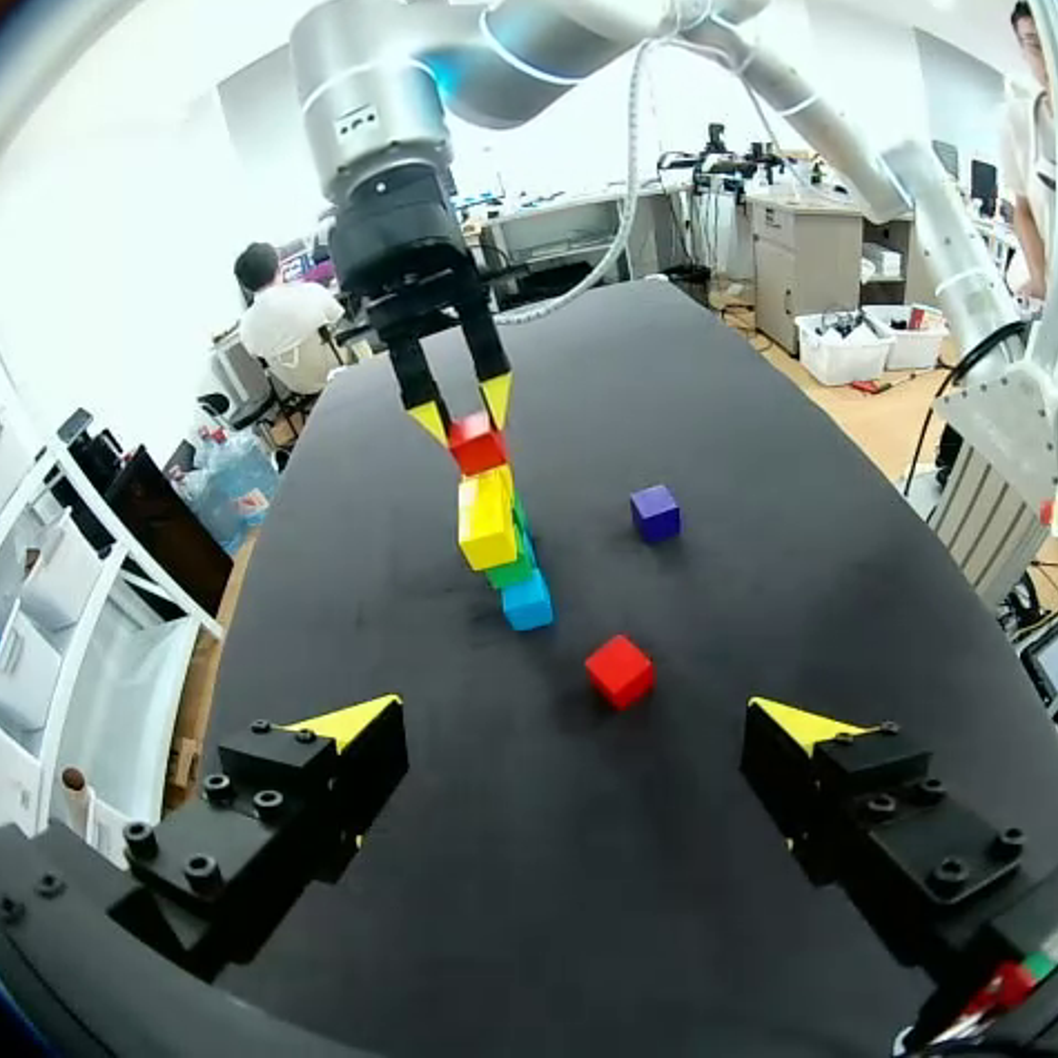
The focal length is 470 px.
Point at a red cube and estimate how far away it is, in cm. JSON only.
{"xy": [622, 673], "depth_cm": 27.2}
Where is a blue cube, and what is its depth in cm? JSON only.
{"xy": [529, 606], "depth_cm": 32.2}
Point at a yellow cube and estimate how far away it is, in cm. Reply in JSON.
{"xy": [488, 544], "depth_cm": 29.3}
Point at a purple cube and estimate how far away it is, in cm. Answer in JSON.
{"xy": [655, 511], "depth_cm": 35.6}
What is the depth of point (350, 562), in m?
0.43
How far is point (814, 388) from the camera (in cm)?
176.5
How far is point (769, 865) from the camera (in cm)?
19.6
